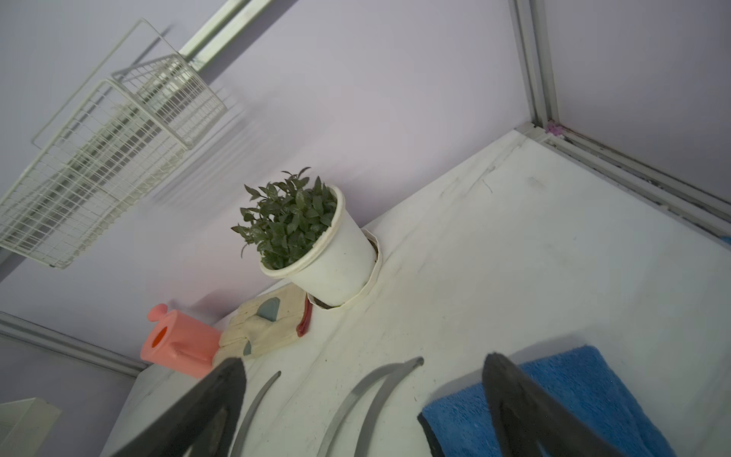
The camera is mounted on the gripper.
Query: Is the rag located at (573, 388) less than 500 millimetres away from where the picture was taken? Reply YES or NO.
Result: YES
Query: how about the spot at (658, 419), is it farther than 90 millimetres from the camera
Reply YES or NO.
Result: YES
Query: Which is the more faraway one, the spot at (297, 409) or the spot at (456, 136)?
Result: spot at (456, 136)
